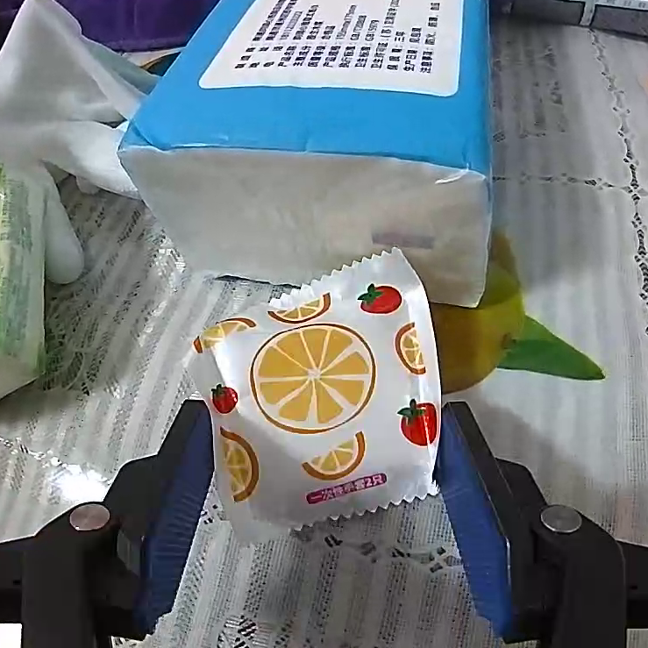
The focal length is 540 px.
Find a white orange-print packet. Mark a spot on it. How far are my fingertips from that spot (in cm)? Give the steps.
Where the fingertips would meet: pixel (331, 425), depth ≈ 12.9 cm
White orange-print packet: pixel (322, 386), depth ≈ 11.9 cm
Forward = object depth − fingertip depth = 11.9 − 12.9 = -1.0 cm
Right of the fingertips ≈ -0.2 cm
Down from the fingertips ≈ -1.2 cm
Distance = √(forward² + right² + down²) = √((-1.0)² + (-0.2)² + (-1.2)²) = 1.6 cm
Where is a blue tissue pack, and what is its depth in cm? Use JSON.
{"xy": [316, 129], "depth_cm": 11.3}
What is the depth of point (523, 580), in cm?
6.3
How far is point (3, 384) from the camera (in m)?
0.13
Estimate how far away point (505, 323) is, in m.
0.14
